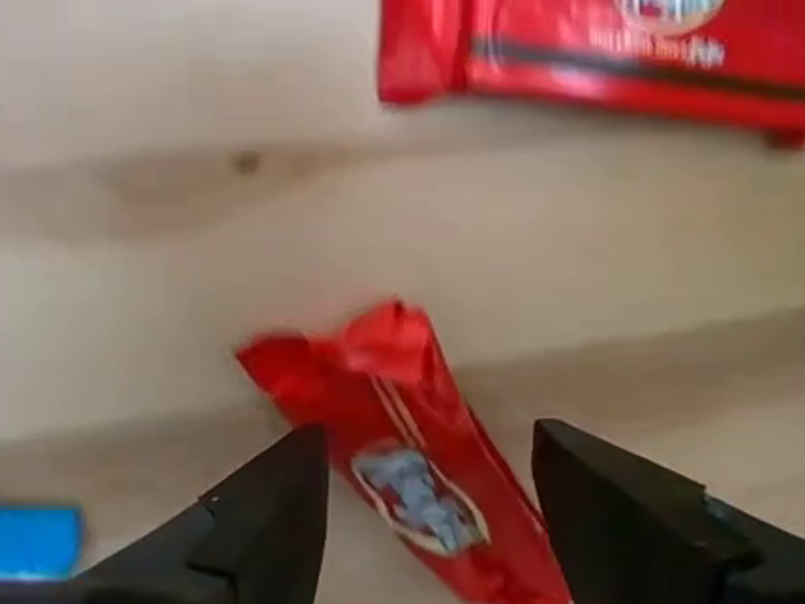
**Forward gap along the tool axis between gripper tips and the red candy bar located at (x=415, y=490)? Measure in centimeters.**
1.1cm

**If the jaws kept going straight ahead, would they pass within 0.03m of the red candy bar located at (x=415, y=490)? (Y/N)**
Y

